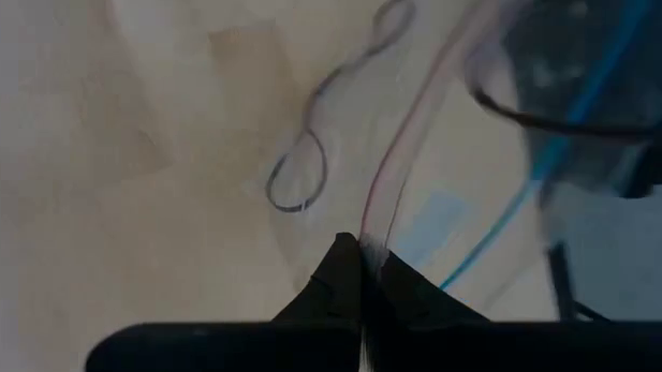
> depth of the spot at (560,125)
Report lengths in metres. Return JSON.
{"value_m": 0.273}
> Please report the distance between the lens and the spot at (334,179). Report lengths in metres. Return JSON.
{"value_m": 0.231}
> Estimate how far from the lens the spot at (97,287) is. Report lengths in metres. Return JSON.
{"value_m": 0.199}
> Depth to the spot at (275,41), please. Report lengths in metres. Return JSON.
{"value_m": 0.212}
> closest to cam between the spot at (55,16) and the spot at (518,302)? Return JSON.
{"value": "spot at (55,16)"}
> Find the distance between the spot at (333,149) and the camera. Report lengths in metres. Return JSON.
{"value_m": 0.228}
